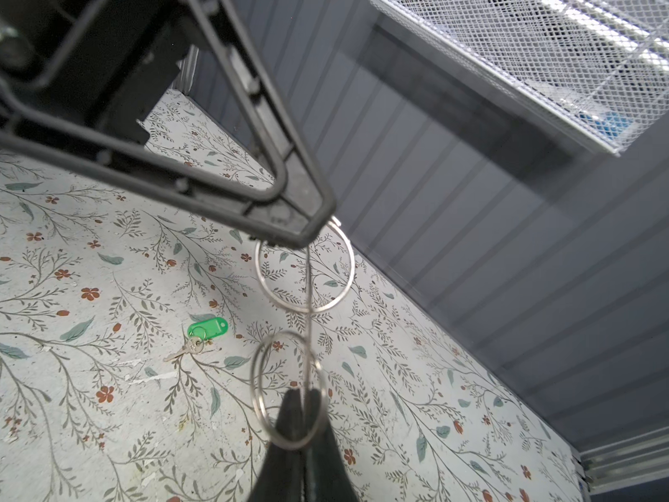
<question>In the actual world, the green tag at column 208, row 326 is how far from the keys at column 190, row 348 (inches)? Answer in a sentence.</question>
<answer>Measured point to point, the green tag at column 208, row 326 and the keys at column 190, row 348 are 1.4 in apart.</answer>
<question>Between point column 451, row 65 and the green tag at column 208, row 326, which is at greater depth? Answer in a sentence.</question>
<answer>Of point column 451, row 65 and the green tag at column 208, row 326, the camera is farther from point column 451, row 65.</answer>
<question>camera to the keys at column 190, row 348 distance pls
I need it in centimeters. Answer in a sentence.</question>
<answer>The keys at column 190, row 348 lies at roughly 29.5 cm from the camera.</answer>
